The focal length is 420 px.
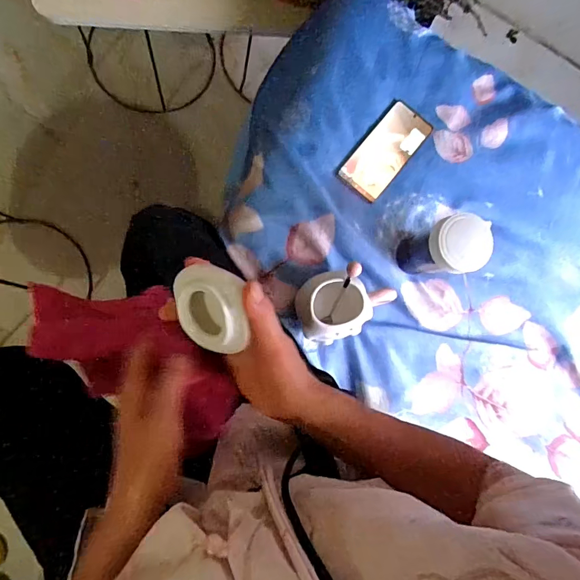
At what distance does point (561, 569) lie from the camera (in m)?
0.197

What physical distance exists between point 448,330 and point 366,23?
47.9cm

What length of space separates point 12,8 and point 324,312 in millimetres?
1106

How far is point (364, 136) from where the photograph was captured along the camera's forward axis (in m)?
0.639

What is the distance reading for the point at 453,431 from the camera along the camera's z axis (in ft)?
2.011

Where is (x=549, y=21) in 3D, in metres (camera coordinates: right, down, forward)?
(0.795, -0.824, 1.286)

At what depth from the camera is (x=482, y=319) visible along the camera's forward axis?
2.101 feet

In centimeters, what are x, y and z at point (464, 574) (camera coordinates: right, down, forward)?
(8.7, 14.1, 20.8)

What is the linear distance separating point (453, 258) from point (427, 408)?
239mm

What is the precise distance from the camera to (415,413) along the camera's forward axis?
60.5 cm

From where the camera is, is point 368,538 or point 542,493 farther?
point 542,493

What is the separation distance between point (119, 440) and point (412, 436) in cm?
25.5

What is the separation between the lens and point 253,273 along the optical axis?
0.599 m

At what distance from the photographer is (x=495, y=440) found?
0.622 meters

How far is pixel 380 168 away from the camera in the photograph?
63.5 cm

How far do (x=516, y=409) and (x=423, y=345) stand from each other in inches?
6.73

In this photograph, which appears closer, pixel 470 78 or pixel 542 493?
pixel 542 493

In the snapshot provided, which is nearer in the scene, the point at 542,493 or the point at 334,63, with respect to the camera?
the point at 542,493

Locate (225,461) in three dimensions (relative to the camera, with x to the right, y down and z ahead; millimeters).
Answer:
(-64, 172, 422)

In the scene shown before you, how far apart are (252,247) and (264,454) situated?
0.978ft

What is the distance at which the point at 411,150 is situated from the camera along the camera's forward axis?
0.638 metres

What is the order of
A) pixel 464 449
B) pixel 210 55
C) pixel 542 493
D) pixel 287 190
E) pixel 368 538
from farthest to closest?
pixel 210 55 → pixel 287 190 → pixel 464 449 → pixel 542 493 → pixel 368 538

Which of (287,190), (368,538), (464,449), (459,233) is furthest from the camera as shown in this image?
(287,190)
